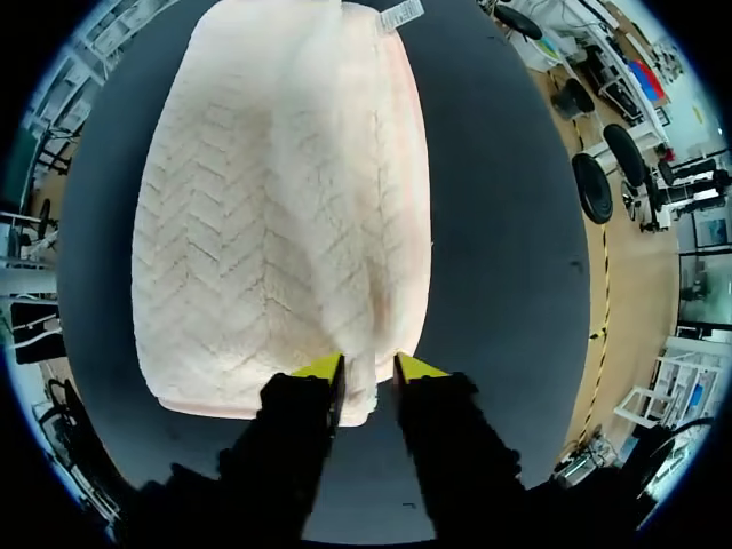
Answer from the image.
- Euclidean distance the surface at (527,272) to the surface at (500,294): 1.2 in.
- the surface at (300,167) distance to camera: 4.8 in.
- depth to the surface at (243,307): 4.6 in.
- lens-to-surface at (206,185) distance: 4.6 in.
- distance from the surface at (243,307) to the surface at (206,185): 3.1 in.
